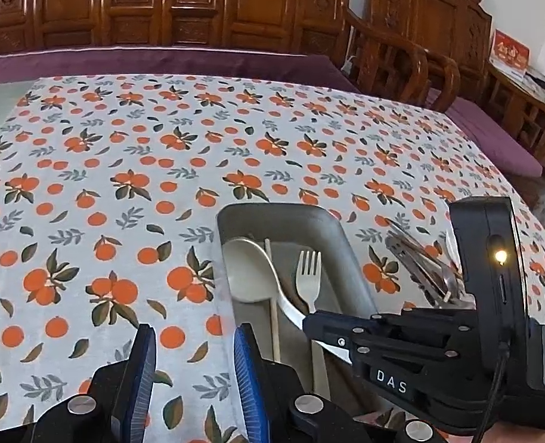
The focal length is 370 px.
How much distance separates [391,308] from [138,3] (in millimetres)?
1284

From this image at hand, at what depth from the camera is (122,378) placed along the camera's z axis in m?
0.09

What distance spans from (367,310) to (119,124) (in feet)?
1.44

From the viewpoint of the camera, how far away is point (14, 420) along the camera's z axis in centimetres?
19.3

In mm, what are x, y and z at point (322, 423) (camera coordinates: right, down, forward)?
(13, 43, 71)

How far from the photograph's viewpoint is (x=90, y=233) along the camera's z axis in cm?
34.6

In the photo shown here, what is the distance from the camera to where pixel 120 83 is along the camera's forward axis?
628mm

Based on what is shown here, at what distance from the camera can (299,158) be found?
0.54 metres

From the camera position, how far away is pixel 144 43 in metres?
1.18

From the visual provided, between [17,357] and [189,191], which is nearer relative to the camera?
[17,357]

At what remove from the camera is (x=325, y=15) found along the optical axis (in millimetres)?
1279

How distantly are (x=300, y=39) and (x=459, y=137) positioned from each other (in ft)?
2.56

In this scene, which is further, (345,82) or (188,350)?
(345,82)

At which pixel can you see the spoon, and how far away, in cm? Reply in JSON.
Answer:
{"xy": [250, 270], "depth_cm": 34.1}

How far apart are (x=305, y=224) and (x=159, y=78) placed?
482 mm

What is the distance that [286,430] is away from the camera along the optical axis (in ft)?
0.24

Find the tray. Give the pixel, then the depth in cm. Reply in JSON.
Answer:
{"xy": [351, 273], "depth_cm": 33.2}

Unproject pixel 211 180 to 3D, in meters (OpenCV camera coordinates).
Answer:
(-0.076, -0.052, 0.454)

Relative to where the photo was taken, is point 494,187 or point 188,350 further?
point 494,187
